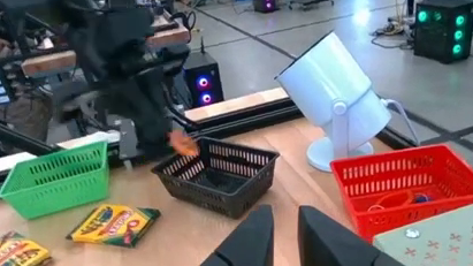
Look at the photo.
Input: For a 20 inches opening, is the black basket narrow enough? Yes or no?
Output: yes
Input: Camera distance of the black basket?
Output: around 23.1 inches
